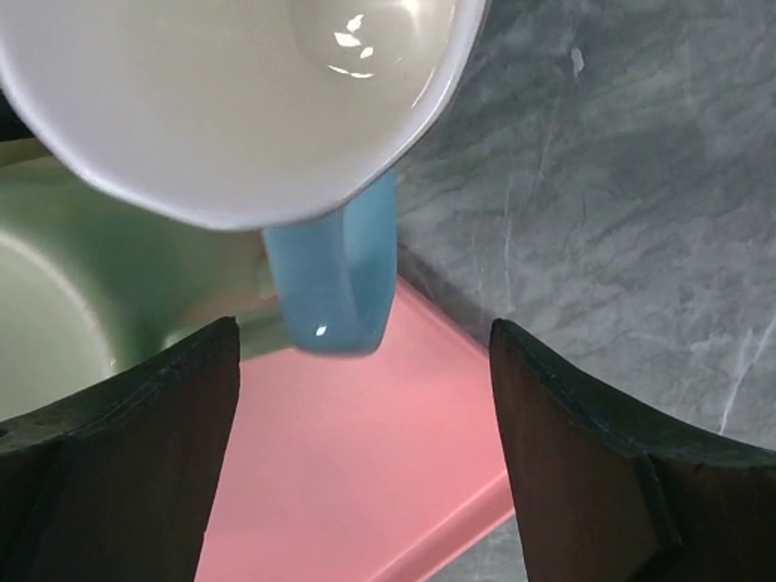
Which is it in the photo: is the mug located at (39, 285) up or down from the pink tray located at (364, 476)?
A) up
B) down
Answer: A
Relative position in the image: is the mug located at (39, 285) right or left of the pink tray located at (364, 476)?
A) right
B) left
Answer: B
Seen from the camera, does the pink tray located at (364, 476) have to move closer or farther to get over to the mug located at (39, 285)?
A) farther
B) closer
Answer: B
